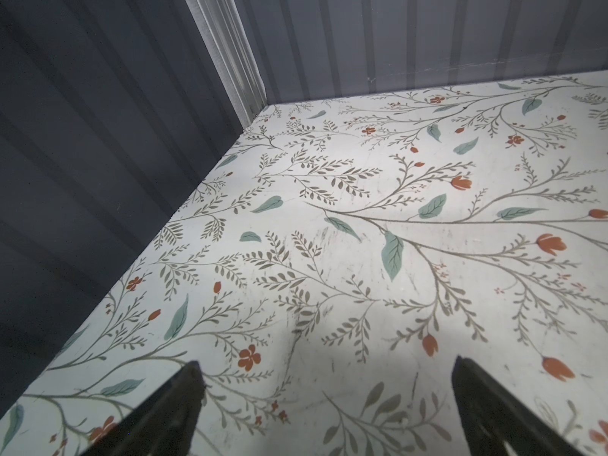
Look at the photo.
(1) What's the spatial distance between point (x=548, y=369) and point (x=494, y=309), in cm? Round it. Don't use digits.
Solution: three centimetres
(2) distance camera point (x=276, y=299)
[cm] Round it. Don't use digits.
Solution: eighteen centimetres
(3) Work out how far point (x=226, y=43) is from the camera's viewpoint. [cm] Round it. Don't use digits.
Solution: forty centimetres
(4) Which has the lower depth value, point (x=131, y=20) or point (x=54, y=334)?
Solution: point (x=54, y=334)
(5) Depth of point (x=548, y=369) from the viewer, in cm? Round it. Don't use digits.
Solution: eleven centimetres
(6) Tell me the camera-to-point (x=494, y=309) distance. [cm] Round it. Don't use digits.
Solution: fourteen centimetres
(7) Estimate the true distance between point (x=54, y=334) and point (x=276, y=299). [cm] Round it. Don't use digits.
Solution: twenty-three centimetres
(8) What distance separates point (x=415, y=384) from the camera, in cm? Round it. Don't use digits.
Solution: thirteen centimetres
